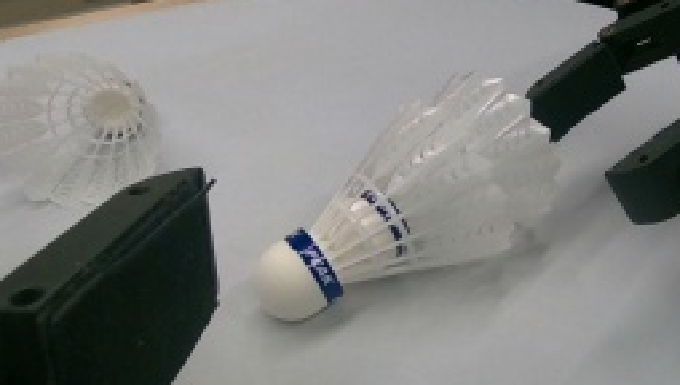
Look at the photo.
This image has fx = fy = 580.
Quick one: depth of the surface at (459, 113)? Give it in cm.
~20.5 centimetres.
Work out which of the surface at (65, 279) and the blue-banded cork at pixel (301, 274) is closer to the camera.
The surface at (65, 279).
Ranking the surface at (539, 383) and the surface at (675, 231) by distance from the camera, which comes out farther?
The surface at (675, 231).
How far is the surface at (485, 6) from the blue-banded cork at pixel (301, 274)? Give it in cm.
~38.2 centimetres.
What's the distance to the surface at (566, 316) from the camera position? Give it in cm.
~19.7 centimetres.
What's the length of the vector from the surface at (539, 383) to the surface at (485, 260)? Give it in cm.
~5.8 centimetres.
